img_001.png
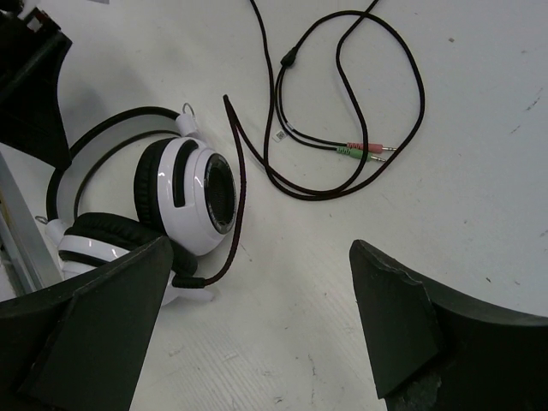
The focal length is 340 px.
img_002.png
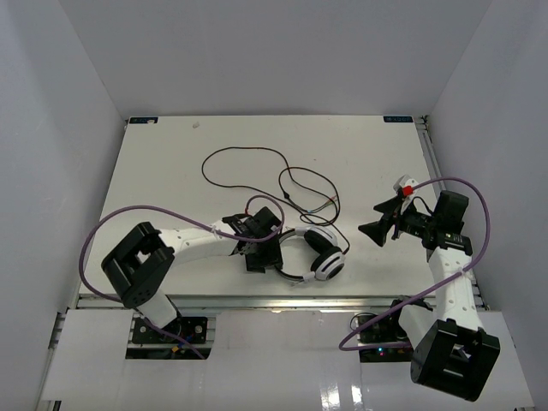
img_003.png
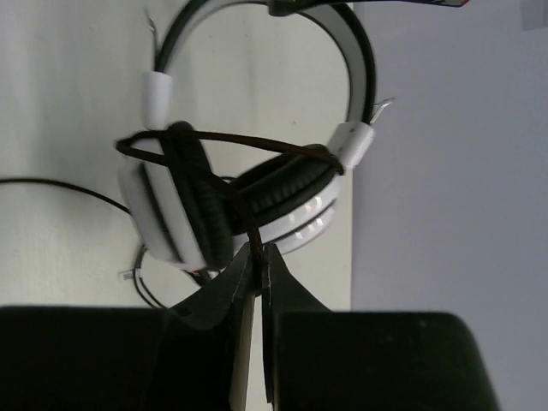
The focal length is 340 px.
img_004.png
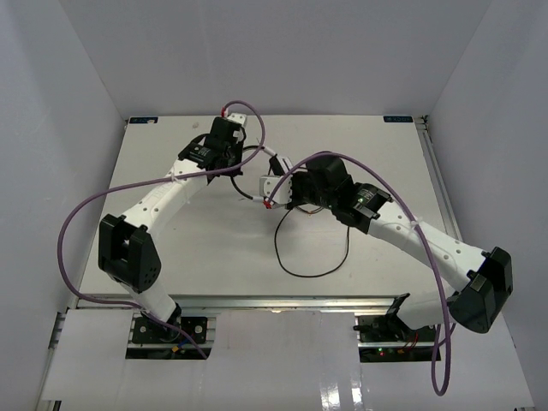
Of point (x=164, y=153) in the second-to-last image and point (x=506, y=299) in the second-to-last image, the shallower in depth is point (x=164, y=153) in the second-to-last image.
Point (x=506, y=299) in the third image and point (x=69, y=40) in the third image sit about 637 millimeters from each other.
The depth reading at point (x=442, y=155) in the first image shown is 321 millimeters.
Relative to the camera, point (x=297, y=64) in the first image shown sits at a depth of 384 millimeters.
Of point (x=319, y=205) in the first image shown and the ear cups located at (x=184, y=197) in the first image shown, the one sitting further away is point (x=319, y=205) in the first image shown.
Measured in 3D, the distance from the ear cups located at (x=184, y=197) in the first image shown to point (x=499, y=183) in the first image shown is 278 millimeters.
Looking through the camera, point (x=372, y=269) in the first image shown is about 121 millimeters away.
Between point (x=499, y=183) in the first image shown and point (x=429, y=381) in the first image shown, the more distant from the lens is point (x=499, y=183) in the first image shown.
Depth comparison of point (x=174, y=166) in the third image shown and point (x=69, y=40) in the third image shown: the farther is point (x=69, y=40) in the third image shown.
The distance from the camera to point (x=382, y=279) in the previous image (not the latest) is 635 millimeters.
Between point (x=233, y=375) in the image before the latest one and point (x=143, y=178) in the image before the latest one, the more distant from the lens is point (x=143, y=178) in the image before the latest one.
